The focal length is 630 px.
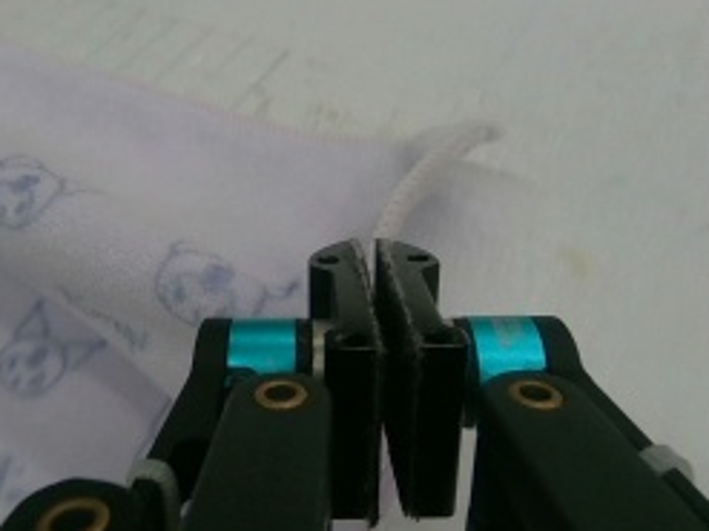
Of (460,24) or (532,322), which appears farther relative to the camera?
(460,24)

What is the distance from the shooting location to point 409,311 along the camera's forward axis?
8.6 centimetres

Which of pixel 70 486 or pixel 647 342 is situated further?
pixel 647 342

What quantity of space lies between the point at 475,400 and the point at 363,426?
0.015 meters

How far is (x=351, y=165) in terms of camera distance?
0.192 m

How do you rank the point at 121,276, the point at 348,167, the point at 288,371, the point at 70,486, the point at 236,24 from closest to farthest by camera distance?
the point at 70,486 → the point at 288,371 → the point at 121,276 → the point at 348,167 → the point at 236,24

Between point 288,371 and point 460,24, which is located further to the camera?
point 460,24

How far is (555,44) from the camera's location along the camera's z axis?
8.87 inches

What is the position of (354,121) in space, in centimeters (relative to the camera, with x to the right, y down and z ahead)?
(0.0, -4.8, 21.0)

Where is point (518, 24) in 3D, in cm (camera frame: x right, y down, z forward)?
(5.9, -8.8, 23.4)

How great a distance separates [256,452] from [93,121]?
181 millimetres

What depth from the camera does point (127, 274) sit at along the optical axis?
146 millimetres

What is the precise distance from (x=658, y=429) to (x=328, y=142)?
4.81 inches

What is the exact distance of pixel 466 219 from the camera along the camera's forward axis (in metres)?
0.182

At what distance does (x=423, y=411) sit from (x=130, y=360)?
0.107 metres

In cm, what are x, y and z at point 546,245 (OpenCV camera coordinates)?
(5.2, -0.5, 17.5)

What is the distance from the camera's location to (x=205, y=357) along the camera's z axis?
0.265 feet

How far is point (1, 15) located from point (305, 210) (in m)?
0.205

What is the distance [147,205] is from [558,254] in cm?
11.5

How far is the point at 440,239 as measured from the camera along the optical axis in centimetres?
17.8

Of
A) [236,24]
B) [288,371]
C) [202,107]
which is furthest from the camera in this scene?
[236,24]

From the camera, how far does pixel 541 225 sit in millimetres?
179

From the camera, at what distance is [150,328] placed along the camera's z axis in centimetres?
14.8
